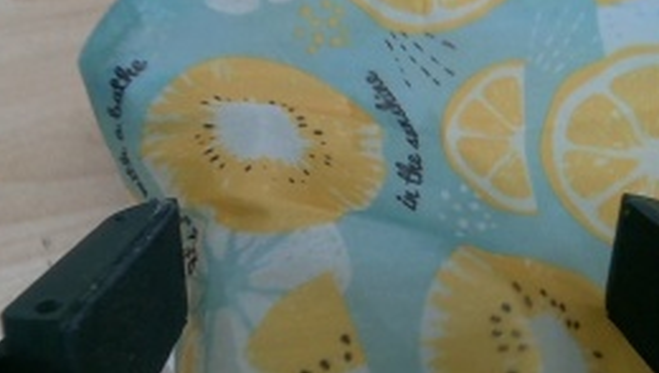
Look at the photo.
Pixel (480, 11) sits 12.1 centimetres from the camera.
The camera sees pixel (82, 13) at a depth of 17.2 centimetres.
When pixel (411, 341) and pixel (361, 100) are compared by camera distance, the farther is pixel (361, 100).
The straight-line distance between pixel (204, 255) and pixel (82, 13) is 12.2 centimetres.
The range from the camera to pixel (508, 318) is 8.6 centimetres.
Relative to the camera, pixel (366, 201) sits at a depth of 9.4 centimetres.
